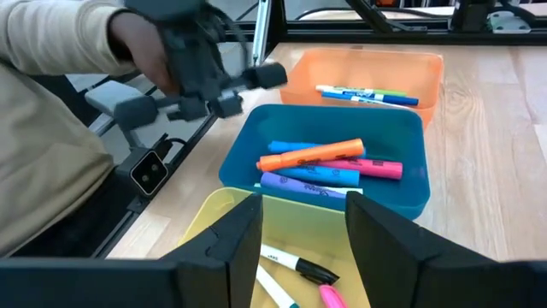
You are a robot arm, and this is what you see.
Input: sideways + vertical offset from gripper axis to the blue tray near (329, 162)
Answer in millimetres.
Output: Move the gripper 50 mm right and 62 mm down.
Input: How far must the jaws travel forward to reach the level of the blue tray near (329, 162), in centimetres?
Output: 19.3 cm forward.
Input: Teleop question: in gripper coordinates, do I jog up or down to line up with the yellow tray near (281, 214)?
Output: It's down in the gripper's frame.
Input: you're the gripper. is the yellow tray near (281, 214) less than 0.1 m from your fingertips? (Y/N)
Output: N
